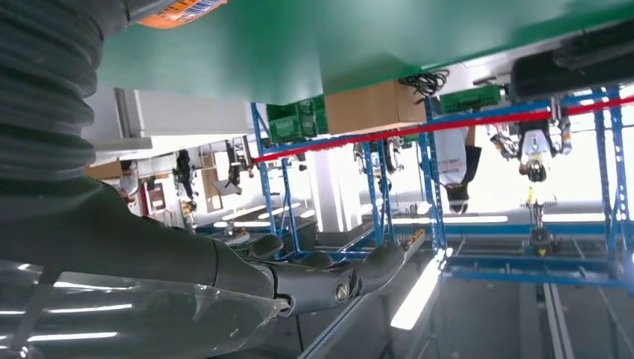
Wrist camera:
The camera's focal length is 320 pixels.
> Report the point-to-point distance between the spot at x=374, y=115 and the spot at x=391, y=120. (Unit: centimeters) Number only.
4.5
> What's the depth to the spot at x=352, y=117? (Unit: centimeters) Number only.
85.5
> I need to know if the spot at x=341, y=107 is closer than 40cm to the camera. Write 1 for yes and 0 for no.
0
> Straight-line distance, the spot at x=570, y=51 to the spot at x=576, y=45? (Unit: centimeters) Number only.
1.4
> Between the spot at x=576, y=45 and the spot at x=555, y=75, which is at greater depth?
spot at x=555, y=75
